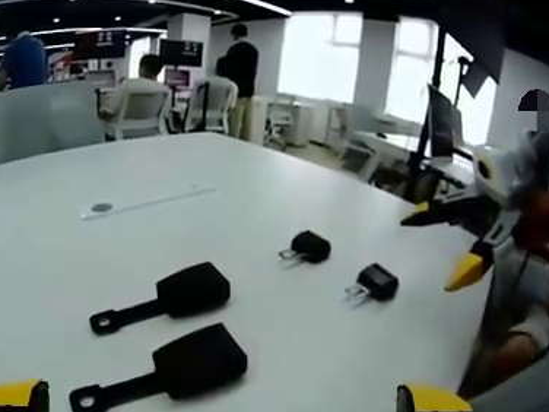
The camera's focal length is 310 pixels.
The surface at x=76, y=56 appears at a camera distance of 285.7cm.
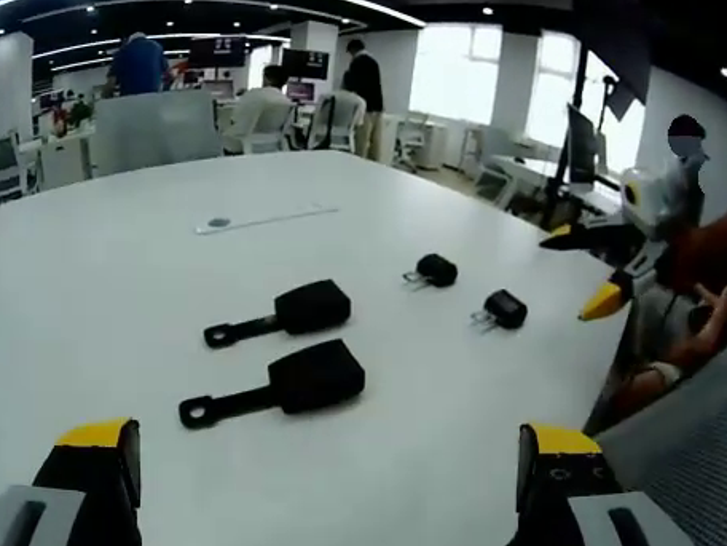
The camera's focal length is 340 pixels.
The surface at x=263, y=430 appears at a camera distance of 24.0cm.
